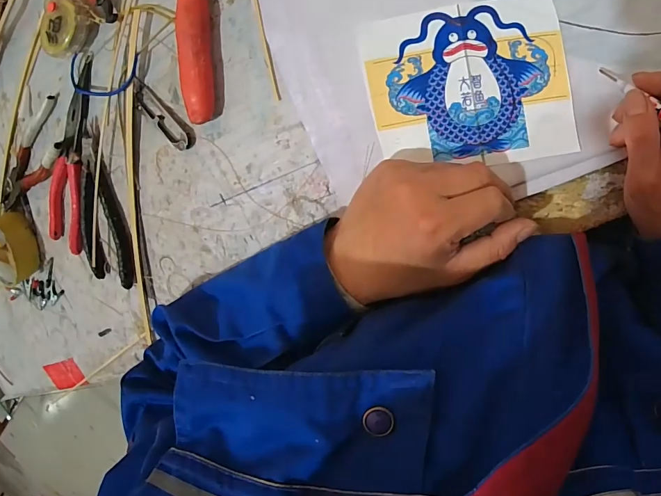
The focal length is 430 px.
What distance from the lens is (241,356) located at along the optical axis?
0.314 m

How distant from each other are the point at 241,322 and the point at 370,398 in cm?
14.7

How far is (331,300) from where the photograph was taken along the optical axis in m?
0.296

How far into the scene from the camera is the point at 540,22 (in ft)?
0.815

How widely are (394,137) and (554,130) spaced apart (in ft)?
0.393

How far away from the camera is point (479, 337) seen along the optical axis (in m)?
0.223

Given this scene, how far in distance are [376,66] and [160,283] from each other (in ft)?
0.963

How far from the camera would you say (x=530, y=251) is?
10.76 inches

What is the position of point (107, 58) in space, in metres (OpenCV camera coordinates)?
(-0.216, -0.154, 0.329)

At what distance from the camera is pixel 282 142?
12.92 inches

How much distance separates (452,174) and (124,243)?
1.067 ft

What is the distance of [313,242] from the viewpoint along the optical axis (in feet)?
1.014

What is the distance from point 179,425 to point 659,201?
0.319m

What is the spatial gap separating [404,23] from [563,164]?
160 mm

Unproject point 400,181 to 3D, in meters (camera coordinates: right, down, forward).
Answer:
(0.043, -0.041, 0.264)

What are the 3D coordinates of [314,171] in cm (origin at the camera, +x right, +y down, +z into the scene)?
(-1.3, -5.8, 33.2)

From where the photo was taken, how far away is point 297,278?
0.300 m

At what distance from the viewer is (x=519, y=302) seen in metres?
0.233
